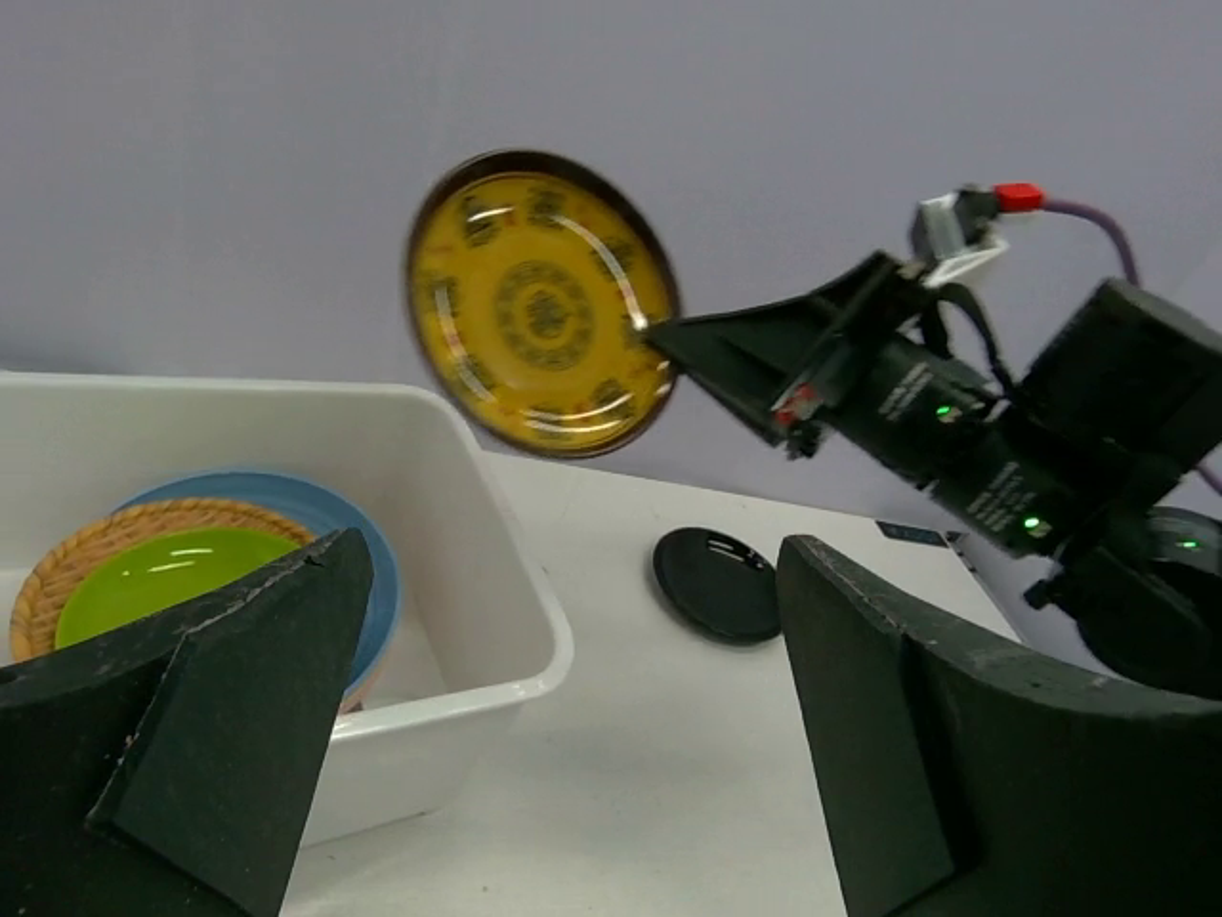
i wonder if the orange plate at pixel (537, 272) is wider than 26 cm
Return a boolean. false
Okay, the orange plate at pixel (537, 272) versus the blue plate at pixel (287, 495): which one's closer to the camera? The orange plate.
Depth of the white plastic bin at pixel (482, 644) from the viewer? Close to 485 mm.
